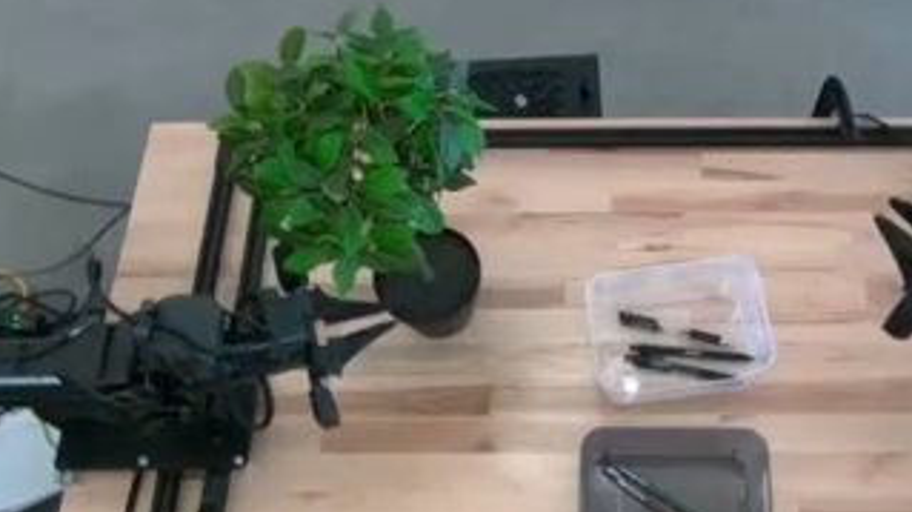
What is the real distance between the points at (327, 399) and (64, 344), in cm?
25.0
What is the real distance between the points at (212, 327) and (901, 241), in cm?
64.1
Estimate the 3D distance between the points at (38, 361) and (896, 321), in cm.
80.0
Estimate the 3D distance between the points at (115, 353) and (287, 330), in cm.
16.8
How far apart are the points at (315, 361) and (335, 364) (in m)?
0.019
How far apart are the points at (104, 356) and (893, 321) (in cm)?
73.6
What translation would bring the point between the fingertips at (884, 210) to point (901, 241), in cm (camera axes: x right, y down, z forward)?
0.7, 3.2, -3.0
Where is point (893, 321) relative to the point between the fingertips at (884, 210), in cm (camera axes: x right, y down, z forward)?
-0.9, 10.9, -5.5
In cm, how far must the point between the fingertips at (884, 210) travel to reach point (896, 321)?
12.3
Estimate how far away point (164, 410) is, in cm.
89.7
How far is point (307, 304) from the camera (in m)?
0.904
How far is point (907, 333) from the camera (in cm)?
86.0
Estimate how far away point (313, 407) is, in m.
0.859
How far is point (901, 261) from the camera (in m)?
0.900
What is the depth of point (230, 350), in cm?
85.7
